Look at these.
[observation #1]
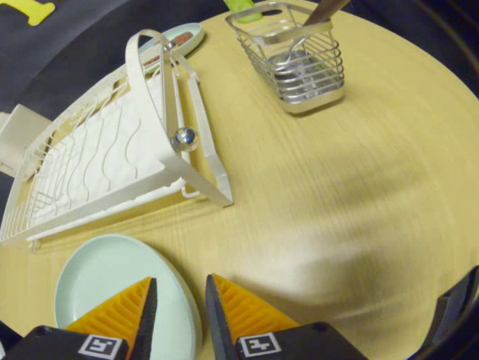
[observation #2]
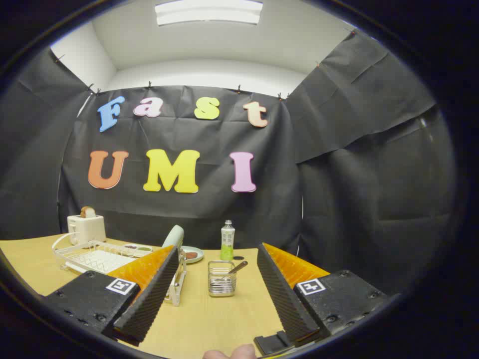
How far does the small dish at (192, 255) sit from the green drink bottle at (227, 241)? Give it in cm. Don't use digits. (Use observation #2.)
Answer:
Eighteen centimetres
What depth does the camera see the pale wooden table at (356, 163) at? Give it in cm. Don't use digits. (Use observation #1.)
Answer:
Eighteen centimetres
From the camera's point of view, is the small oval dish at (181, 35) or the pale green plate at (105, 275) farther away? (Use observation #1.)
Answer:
The small oval dish
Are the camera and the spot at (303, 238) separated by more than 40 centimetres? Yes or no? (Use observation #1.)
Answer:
No
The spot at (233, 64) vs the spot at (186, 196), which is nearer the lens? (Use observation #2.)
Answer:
The spot at (186, 196)
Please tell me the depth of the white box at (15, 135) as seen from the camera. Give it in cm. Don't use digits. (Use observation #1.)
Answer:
Thirty-four centimetres
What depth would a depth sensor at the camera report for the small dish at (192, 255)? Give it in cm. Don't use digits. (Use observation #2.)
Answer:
Sixty-two centimetres
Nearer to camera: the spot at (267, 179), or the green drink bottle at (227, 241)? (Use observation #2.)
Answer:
The green drink bottle at (227, 241)
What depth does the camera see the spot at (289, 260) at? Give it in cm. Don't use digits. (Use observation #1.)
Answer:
Sixteen centimetres
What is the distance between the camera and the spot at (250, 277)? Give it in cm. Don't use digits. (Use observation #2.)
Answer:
Forty-four centimetres
